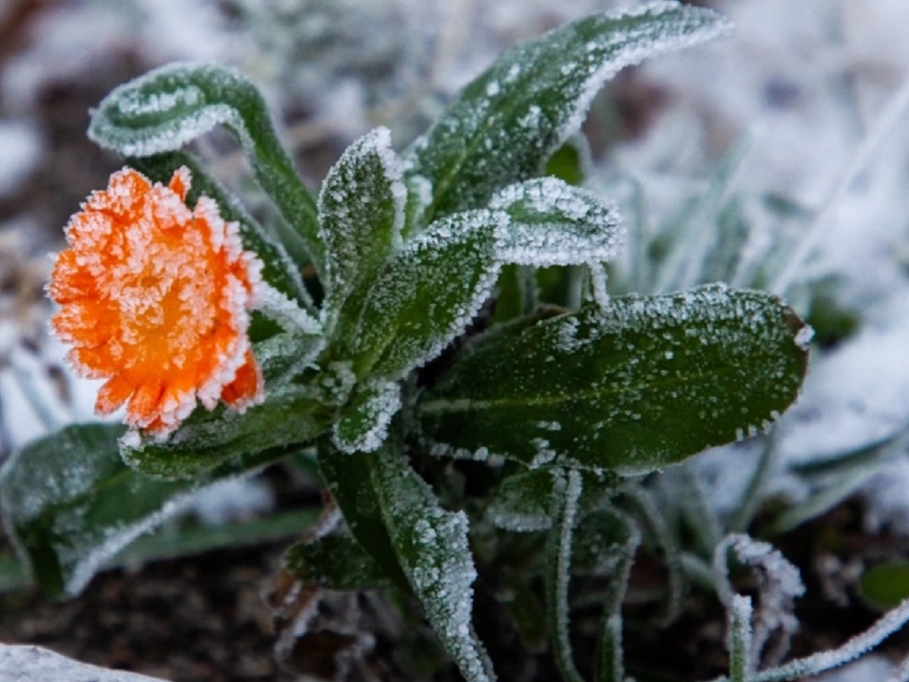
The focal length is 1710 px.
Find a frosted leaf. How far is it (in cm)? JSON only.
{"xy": [621, 383], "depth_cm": 29.7}
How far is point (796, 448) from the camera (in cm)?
40.4
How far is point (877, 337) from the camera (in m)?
0.429
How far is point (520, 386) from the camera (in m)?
0.308
